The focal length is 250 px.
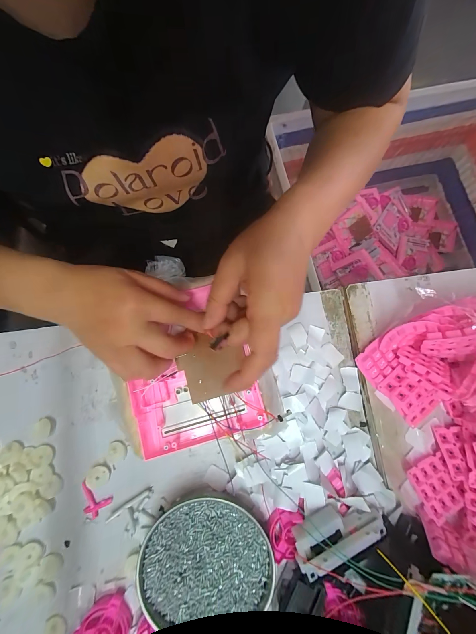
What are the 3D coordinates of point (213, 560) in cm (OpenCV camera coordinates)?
(-2.6, 26.4, 27.5)

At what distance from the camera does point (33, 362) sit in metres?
0.312

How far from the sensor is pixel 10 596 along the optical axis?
27.0cm

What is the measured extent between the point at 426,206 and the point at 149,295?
1.251 metres

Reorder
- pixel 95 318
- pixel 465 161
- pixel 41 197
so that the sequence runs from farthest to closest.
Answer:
pixel 465 161 → pixel 41 197 → pixel 95 318

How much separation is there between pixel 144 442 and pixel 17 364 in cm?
19.4

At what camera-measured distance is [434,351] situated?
0.273 meters

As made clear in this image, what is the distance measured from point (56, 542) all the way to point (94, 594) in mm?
68

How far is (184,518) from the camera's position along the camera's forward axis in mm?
280

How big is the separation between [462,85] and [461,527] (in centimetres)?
123.3

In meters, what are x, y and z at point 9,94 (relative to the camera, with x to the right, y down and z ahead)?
(-0.205, -0.199, 0.227)

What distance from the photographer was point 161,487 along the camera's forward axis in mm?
292

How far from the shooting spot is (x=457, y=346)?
0.255 m

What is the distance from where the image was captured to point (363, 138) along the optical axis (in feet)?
0.820

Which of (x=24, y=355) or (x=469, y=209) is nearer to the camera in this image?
(x=24, y=355)

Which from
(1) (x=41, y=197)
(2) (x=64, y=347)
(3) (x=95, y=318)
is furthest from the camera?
(2) (x=64, y=347)

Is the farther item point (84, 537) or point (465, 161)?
point (465, 161)

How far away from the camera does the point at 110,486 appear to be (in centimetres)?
28.7

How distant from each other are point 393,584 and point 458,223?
128.7 cm

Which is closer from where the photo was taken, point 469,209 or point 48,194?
point 48,194

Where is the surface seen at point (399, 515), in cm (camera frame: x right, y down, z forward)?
(17.7, 21.8, 27.9)

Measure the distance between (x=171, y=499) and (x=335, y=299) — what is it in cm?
31.3

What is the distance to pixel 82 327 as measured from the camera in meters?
0.222
